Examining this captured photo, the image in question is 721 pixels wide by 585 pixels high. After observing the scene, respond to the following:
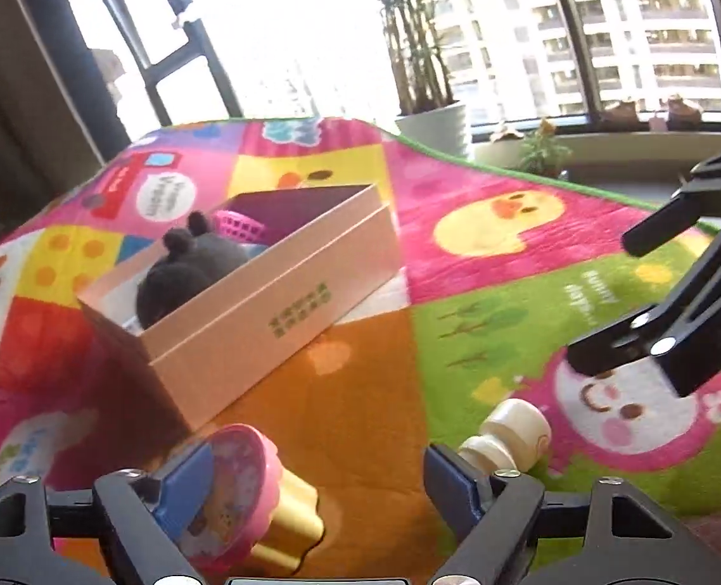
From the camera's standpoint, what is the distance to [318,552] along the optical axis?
0.540ft

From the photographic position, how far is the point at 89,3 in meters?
2.534

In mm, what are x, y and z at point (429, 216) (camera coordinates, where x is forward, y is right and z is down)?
(442, 65, -72)

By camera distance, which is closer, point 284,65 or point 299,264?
point 299,264

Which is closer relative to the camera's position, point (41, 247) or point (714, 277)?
point (714, 277)

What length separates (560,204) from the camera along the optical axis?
380 millimetres

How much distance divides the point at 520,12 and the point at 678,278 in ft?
6.432

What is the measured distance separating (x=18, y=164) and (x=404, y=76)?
149.7cm

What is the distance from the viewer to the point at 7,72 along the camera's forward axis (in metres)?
0.618

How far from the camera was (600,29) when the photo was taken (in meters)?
1.575

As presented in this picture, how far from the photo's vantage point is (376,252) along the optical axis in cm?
33.7

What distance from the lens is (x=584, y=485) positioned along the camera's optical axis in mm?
154

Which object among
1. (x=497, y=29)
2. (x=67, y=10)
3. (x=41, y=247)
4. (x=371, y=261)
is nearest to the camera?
(x=371, y=261)

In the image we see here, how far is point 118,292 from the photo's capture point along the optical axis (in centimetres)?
38.3

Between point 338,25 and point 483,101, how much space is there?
0.868 meters

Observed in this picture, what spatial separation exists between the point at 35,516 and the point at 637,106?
2.218 metres

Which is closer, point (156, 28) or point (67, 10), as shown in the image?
point (67, 10)

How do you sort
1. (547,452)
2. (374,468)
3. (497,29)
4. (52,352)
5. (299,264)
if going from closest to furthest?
(547,452) < (374,468) < (299,264) < (52,352) < (497,29)

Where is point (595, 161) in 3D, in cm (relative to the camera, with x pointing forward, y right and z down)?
(178.9, 99.9, -57.0)

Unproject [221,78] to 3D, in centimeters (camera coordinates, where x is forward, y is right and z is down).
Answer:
(263.4, -82.2, -133.8)

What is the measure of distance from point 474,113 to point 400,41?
1.754ft

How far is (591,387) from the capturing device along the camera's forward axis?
0.196 metres

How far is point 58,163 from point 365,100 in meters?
2.000
